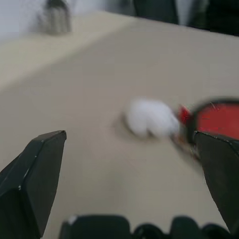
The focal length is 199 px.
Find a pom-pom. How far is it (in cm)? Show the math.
Location: (150, 118)
Endpoints: (124, 118), (176, 118)
Size in the image = 176 - 124 = 52 px
Real size ~ 8.0 cm
Distance = focal length * real size / size in the image = 199 * 8.0 / 52 = 30.6 cm
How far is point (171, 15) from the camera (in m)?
0.873
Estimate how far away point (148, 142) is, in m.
0.269
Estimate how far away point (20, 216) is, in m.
0.062
